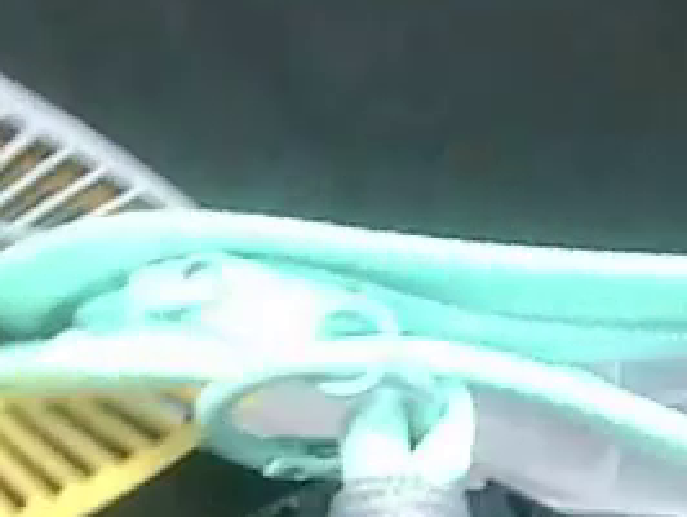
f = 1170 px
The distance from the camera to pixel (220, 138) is 13.5 inches.
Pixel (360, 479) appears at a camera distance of 4.6 inches.
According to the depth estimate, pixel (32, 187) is 5.4 inches from the camera.
